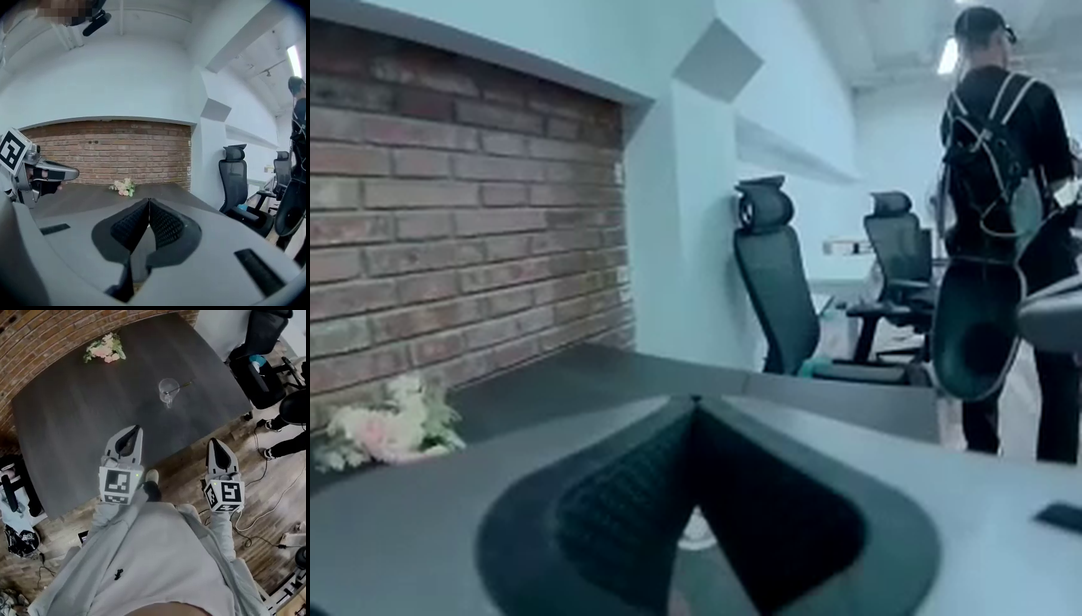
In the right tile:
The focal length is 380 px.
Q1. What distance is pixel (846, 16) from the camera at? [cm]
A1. 294.0 centimetres

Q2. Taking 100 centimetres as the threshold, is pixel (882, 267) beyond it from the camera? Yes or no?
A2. yes

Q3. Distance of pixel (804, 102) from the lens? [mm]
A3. 2298 millimetres

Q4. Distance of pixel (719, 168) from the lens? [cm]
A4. 119.5 centimetres

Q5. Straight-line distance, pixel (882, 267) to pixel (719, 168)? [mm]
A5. 1421 millimetres

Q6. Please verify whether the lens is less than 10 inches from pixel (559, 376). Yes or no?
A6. no

